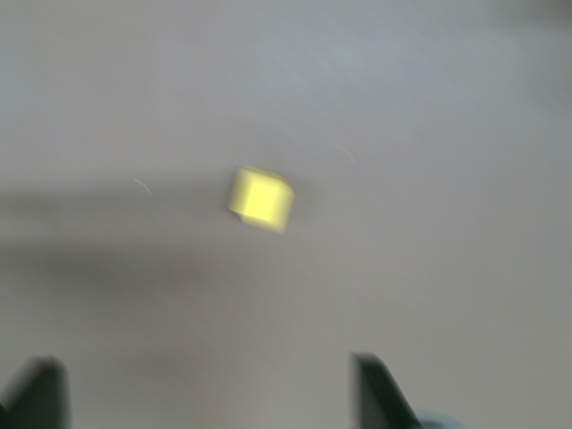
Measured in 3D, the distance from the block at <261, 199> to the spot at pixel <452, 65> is 27 cm.
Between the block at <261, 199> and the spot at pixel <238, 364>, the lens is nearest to the block at <261, 199>.
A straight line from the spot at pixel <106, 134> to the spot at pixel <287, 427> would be 45 cm long.
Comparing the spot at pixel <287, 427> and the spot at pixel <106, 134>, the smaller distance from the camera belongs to the spot at pixel <106, 134>.
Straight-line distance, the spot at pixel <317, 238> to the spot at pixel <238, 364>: 20 cm.
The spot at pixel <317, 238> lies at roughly 62 cm from the camera.
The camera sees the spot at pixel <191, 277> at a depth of 62 cm.
